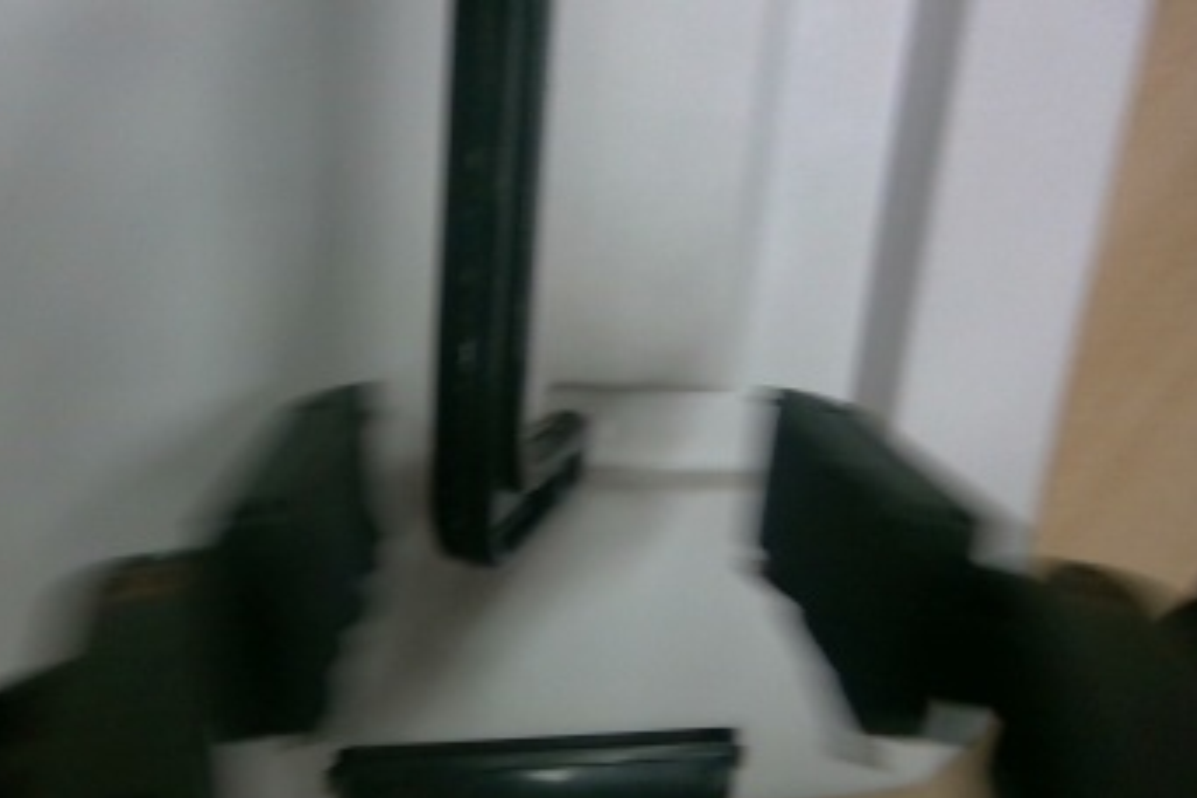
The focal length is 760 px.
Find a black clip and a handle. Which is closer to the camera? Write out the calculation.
Black clip: at (537, 778), depth ≈ 13.2 cm
Handle: at (484, 316), depth ≈ 7.6 cm
Compare the depths: 7.6 < 13.2
Closer: handle
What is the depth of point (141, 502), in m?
0.12
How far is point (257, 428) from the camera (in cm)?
11.7
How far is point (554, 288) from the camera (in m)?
0.12
